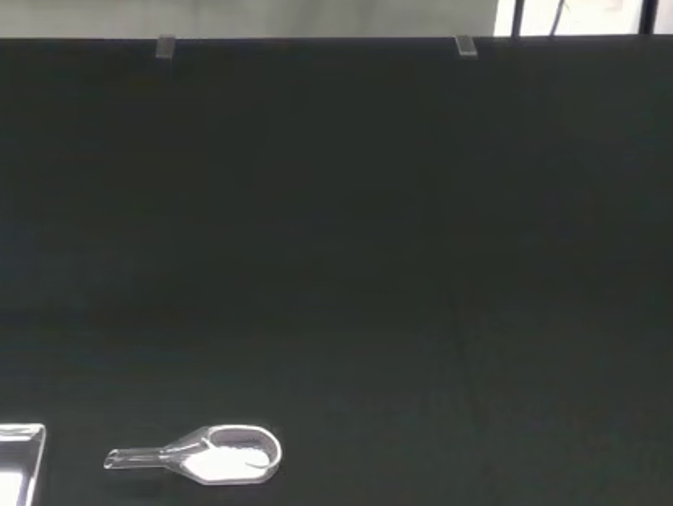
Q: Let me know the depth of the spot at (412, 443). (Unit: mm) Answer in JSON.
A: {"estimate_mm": 624}
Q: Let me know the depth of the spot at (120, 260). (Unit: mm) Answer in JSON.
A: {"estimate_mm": 753}
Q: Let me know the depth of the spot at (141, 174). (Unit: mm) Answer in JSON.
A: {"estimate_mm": 842}
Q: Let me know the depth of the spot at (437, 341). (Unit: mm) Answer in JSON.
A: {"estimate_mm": 697}
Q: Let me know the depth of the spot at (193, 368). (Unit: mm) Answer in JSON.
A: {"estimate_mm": 666}
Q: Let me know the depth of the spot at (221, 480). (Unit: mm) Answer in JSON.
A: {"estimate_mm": 592}
